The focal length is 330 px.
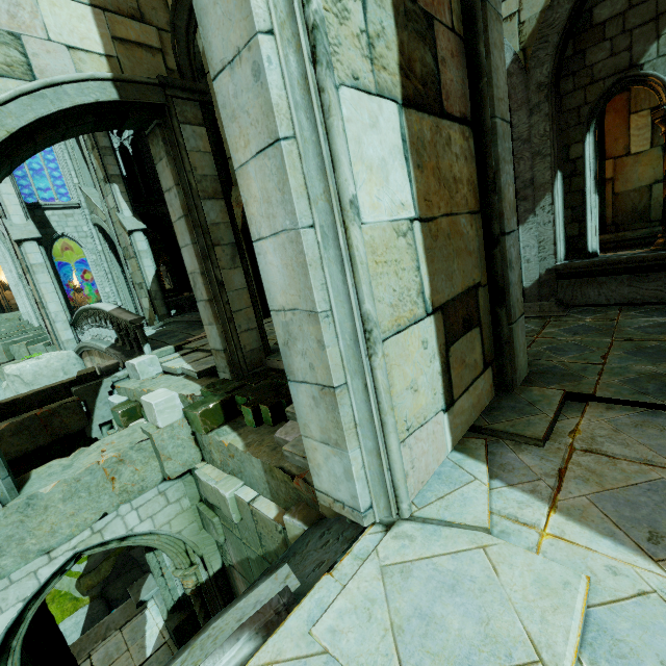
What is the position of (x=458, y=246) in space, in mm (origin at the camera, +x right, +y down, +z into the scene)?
(1005, -696, 2668)

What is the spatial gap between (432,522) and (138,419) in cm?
718

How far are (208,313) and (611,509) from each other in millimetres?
5604

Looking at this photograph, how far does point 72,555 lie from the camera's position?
4312 mm

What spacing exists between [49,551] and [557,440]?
576 cm

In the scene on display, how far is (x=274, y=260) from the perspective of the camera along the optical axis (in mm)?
1889

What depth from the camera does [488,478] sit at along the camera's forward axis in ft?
7.54

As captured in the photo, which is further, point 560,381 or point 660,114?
point 660,114

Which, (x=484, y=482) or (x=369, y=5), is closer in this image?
(x=369, y=5)

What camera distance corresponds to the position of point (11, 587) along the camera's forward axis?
152 inches

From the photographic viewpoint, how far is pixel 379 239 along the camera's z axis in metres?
1.92

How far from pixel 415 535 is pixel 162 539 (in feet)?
16.4

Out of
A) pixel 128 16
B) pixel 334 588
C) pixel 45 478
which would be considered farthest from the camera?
pixel 128 16

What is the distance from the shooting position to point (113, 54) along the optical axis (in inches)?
177

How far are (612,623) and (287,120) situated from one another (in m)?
2.69

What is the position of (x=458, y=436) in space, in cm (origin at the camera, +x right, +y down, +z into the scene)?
(103, 85, 272)

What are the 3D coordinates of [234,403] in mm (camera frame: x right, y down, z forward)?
(-1507, 1076, 5102)

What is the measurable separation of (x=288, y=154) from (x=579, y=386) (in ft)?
10.8

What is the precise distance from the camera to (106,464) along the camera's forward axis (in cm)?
450

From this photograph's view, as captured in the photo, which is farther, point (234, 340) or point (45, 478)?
point (234, 340)

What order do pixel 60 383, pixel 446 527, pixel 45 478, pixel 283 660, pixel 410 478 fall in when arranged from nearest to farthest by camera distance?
pixel 283 660 → pixel 446 527 → pixel 410 478 → pixel 45 478 → pixel 60 383

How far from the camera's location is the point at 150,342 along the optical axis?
450 inches

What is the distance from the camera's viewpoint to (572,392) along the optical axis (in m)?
3.09
